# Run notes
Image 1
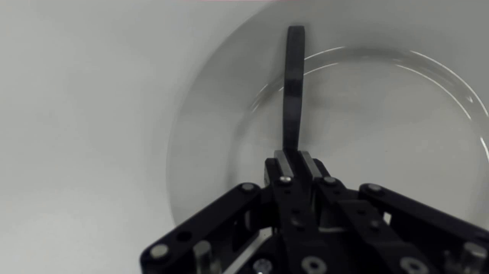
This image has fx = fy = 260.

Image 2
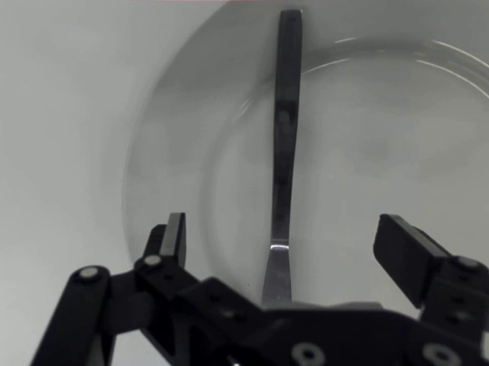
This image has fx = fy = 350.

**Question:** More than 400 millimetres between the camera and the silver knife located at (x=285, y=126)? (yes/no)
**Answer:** No.

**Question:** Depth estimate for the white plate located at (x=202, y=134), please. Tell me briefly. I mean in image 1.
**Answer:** I'd estimate 176 millimetres.

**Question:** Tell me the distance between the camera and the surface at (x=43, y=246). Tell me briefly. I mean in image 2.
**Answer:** 212 millimetres or so.

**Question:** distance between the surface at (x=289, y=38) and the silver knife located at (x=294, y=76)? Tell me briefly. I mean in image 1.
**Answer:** 23 millimetres or so.

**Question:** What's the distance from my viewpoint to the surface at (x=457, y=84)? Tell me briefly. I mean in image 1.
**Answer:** Around 164 millimetres.

